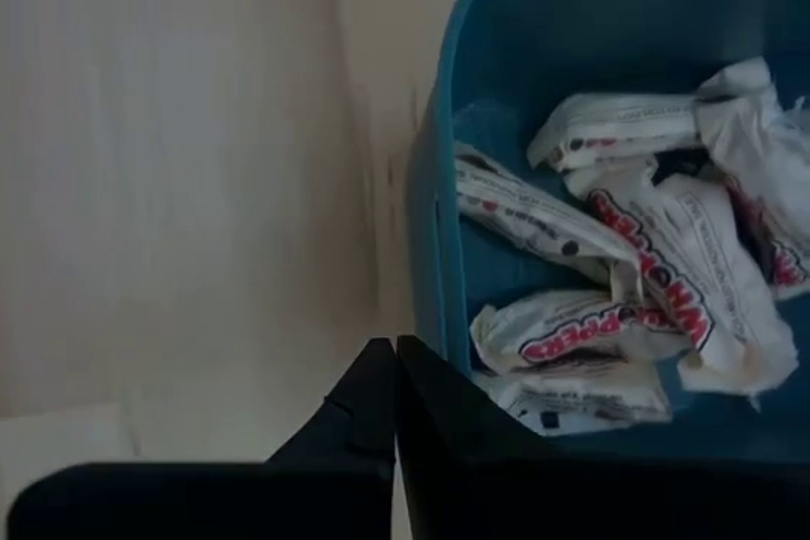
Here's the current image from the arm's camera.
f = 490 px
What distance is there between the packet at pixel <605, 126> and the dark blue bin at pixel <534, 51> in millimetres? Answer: 32
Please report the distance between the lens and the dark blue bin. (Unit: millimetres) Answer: 140
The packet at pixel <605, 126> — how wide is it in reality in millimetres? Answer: 20
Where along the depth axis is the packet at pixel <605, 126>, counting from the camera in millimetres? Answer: 147
